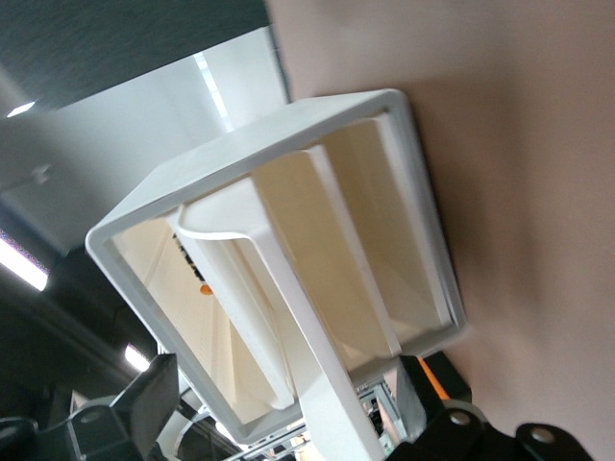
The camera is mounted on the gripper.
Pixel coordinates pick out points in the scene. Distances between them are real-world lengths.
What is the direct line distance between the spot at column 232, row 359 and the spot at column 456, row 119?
35 centimeters
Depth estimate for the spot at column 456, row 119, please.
27 centimeters
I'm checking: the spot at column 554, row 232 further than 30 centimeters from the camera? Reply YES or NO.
NO
